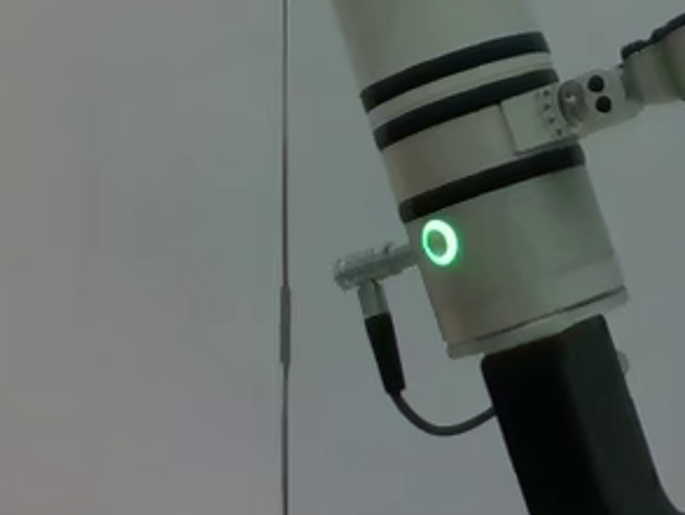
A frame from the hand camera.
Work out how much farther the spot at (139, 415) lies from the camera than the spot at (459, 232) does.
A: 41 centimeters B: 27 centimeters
A

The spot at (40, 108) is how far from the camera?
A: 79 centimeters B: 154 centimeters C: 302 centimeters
A

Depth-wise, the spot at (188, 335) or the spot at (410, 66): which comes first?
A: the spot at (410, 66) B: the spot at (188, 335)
A

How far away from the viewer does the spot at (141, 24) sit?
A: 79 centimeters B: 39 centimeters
A

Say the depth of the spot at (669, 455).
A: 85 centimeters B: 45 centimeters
A

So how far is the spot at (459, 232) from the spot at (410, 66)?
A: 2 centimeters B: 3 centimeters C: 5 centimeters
C

